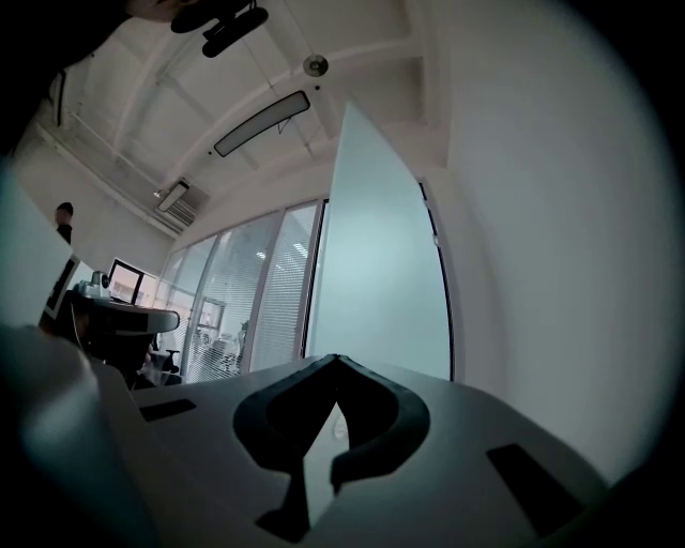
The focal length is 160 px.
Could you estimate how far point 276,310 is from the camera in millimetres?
1124

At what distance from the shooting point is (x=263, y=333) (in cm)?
108.9

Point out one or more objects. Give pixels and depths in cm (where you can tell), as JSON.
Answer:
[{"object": "blinds", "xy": [280, 311], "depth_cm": 110.9}, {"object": "glass door", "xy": [380, 279]}]

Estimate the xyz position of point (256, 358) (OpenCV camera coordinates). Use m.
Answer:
(-0.627, 0.612, 1.033)

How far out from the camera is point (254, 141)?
73.87 inches

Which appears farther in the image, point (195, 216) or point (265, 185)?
point (195, 216)

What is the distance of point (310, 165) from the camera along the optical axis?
1.751m

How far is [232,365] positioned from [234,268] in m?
0.931

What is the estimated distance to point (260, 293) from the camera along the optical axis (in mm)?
1228

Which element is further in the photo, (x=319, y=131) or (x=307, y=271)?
(x=319, y=131)

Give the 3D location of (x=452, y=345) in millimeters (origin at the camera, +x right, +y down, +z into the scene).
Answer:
(560, 356, 687)

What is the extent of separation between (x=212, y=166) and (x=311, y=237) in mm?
2803

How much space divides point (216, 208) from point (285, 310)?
8.707 ft

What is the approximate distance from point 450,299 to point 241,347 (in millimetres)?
1493

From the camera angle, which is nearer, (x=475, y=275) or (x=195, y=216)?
(x=475, y=275)

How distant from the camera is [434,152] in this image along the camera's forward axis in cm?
122.5

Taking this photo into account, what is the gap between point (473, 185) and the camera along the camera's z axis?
760 mm

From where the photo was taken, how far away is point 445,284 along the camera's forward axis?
0.817 meters
